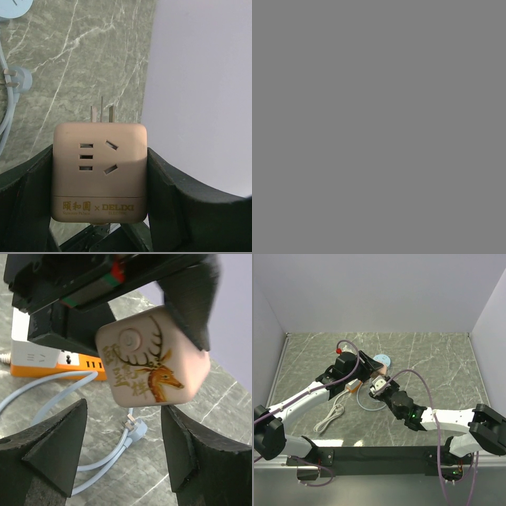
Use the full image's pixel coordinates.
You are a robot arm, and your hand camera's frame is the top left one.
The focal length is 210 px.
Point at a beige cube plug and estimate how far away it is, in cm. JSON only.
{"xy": [99, 177], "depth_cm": 11.6}
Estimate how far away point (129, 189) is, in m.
0.12
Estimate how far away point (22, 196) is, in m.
0.08
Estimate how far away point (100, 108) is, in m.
0.51
